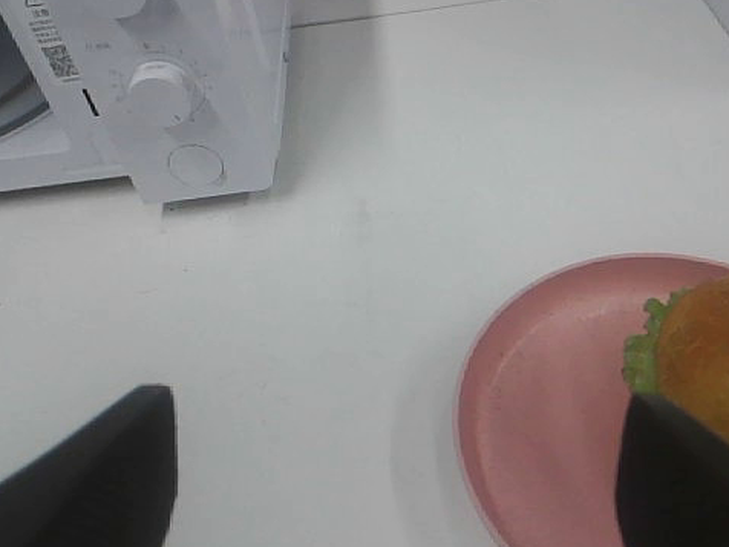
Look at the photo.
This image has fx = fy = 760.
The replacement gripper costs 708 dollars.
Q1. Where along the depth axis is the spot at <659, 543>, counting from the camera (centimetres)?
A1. 10.6

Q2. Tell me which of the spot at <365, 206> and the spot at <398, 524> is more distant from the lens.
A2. spot at <365, 206>

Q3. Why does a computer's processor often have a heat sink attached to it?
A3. A heat sink draws heat away from the processor so it doesn't overheat.

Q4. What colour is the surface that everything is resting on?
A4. White

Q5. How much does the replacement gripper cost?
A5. 708 dollars

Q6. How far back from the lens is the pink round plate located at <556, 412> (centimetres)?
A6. 38.6

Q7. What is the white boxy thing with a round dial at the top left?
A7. It looks like a microwave oven.

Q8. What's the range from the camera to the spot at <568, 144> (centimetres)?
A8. 52.5

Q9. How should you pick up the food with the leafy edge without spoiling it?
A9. Grip it gently around its sides with light, even pressure so it isn't squashed or pulled apart.

